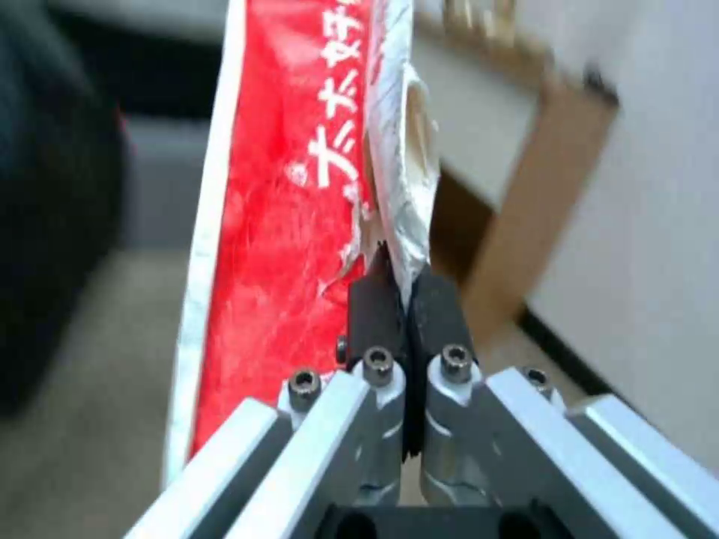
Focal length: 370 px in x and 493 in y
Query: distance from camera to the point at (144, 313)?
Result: About 59 cm.
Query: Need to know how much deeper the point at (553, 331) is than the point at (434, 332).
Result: Around 75 cm, I think.
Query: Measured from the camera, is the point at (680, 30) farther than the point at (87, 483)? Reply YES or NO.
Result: YES
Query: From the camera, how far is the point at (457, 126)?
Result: Looks like 64 cm.
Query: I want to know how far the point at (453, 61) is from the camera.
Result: The camera is 63 cm from the point at (453, 61).
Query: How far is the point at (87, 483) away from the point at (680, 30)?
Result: roughly 106 cm
